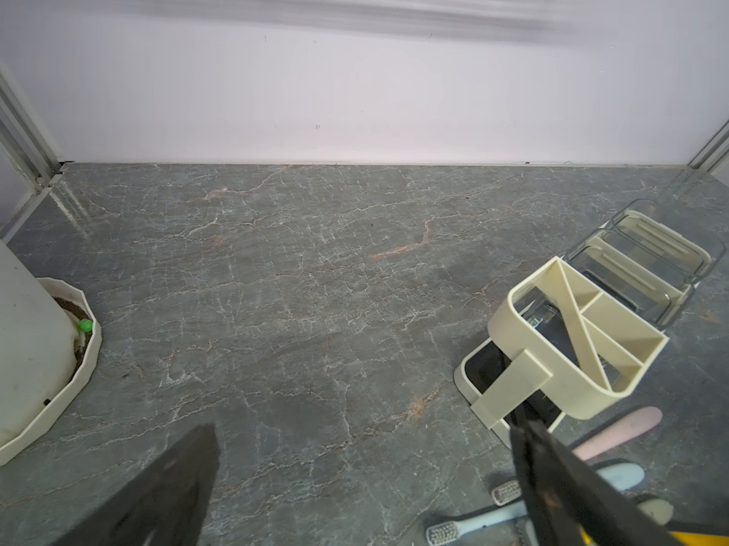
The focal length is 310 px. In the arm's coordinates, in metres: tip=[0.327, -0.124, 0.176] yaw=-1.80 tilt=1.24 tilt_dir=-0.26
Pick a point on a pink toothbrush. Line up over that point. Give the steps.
Pink toothbrush: at (645, 417)
Where the gripper would land: (335, 520)
Offset right in the image ≈ 0.276 m
Offset up in the image ≈ 0.073 m
Image right, in the arm's axes = (cos(yaw), sin(yaw)) = (cos(-1.80), sin(-1.80)) = (-0.227, -0.974)
Image up, in the arm's axes = (-sin(yaw), cos(yaw)) = (0.974, -0.227)
Move = offset right × image right + offset up × image up = 0.276 × (-0.227, -0.974) + 0.073 × (0.974, -0.227) = (0.008, -0.285) m
New position = tip + move = (0.327, -0.124) + (0.008, -0.285) = (0.335, -0.409) m
Length of the move = √(0.008² + (-0.285)²) = 0.285 m
Lined up before moving (within 0.02 m)? 0.285 ≥ 0.02, so no
